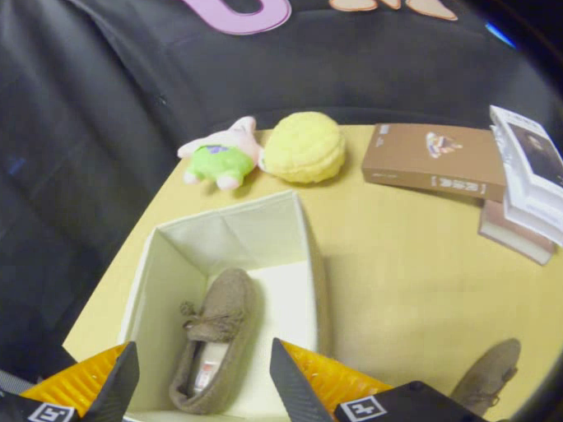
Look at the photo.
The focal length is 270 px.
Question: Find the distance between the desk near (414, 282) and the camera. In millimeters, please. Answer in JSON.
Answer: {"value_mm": 340}

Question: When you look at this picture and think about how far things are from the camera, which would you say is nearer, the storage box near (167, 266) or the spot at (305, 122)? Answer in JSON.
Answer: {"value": "storage box near (167, 266)"}

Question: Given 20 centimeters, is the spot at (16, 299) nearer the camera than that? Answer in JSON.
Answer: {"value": false}

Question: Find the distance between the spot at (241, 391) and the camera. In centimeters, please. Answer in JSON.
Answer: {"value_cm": 27.7}

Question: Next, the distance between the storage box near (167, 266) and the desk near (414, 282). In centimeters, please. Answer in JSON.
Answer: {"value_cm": 35.3}

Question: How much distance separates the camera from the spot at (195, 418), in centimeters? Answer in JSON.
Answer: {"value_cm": 20.7}

